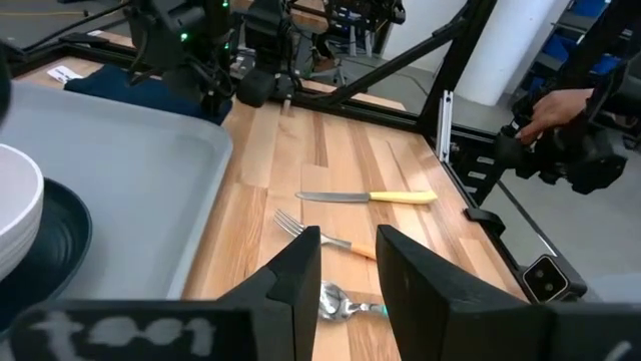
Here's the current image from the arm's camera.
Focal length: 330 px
Question: Measure the sideways offset of the dark plate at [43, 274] from the jaws.
Answer: Left: 22.4 centimetres

Question: how far forward must the claw go to be level with the tray at [138, 156]
Answer: 29.9 centimetres

Question: If I wanted my jaws lined up with the white bowl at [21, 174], how far would I slide sideways?
Answer: Left: 23.8 centimetres

Question: Range to the spoon?
Answer: 29.4 centimetres

Question: From the wrist camera, does the tray at [138, 156] show up left or right of the gripper?
Answer: Left

Question: How much does the wrist need to advance for the fingertips to be even with the dark plate?
Answer: 10.9 centimetres

